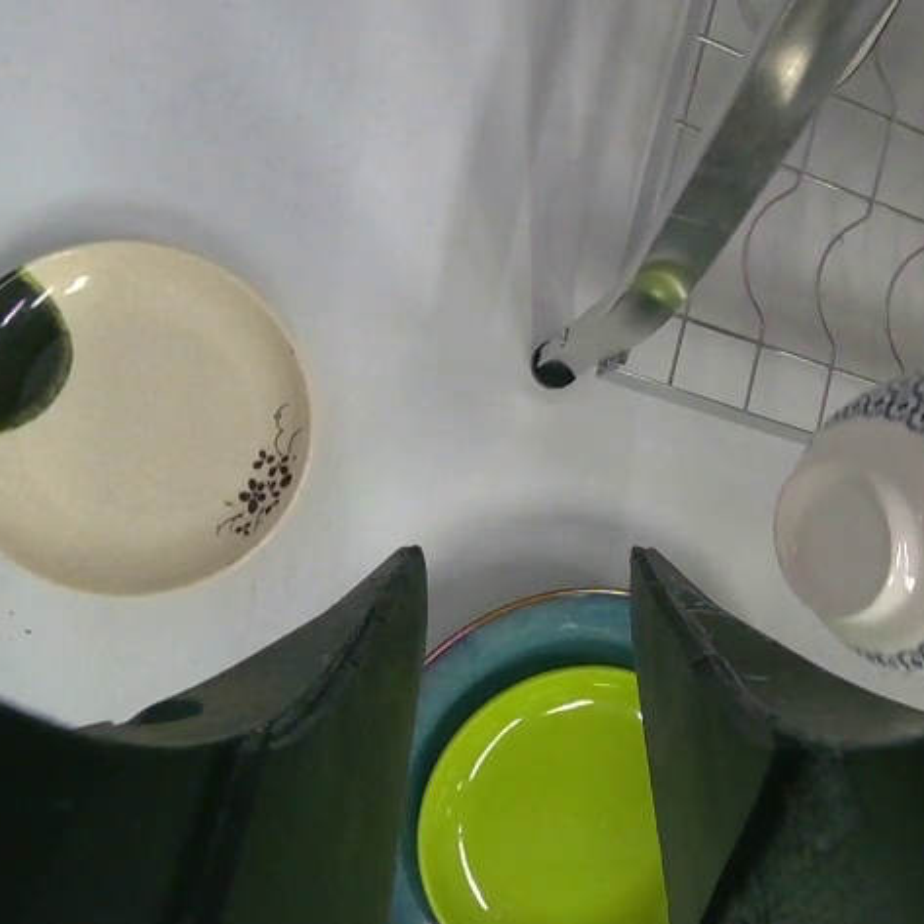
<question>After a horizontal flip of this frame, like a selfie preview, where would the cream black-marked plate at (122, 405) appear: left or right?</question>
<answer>Right.</answer>
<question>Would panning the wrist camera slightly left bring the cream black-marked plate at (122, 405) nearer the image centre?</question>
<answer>Yes.</answer>
